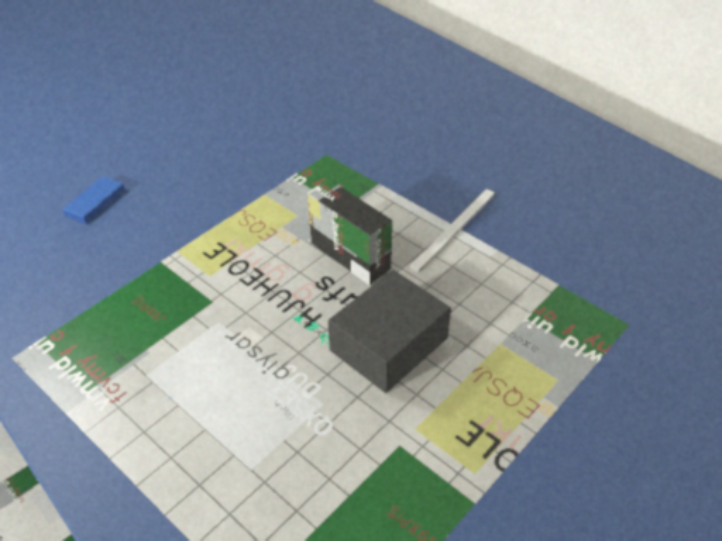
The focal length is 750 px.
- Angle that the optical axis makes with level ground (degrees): 46 deg
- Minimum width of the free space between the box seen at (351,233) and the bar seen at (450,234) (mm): 16 millimetres
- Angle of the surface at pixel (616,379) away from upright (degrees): 90 deg
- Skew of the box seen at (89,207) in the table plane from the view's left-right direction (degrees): 62 deg
